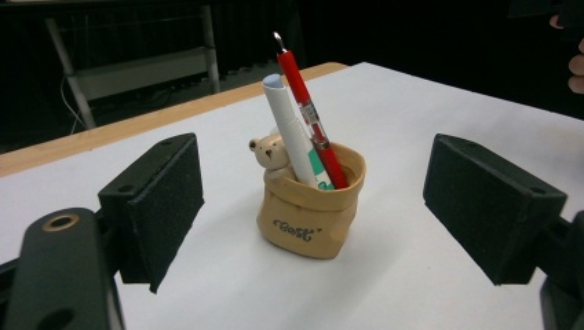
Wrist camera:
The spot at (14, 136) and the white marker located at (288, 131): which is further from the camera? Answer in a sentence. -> Between the spot at (14, 136) and the white marker located at (288, 131), the more distant from the lens is the spot at (14, 136).
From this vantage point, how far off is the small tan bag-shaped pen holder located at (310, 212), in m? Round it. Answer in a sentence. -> From the viewpoint of this photo, the small tan bag-shaped pen holder located at (310, 212) is 0.22 meters away.
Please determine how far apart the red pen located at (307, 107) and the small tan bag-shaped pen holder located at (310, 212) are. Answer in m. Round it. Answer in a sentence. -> Measured point to point, the red pen located at (307, 107) and the small tan bag-shaped pen holder located at (310, 212) are 0.08 meters apart.
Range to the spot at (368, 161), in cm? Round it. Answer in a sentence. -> The range from the camera to the spot at (368, 161) is 37 centimeters.
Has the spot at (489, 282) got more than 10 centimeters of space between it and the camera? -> Yep.
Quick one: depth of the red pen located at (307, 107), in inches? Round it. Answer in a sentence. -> The distance between the lens and the red pen located at (307, 107) is 9 inches.
